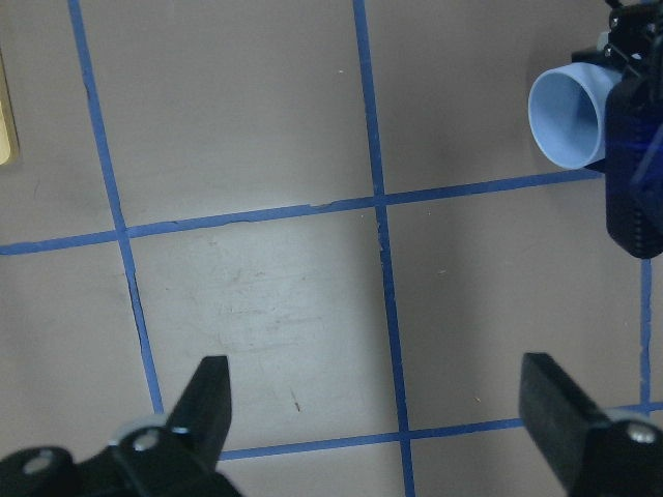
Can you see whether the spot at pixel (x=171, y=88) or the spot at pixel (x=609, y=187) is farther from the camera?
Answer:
That would be the spot at pixel (x=171, y=88).
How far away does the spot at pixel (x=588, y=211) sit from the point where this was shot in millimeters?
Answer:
Around 443 millimeters.
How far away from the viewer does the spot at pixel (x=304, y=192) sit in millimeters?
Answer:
The camera is 442 millimeters from the spot at pixel (x=304, y=192).
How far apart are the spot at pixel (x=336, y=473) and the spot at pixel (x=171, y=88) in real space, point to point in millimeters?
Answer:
Approximately 407 millimeters.
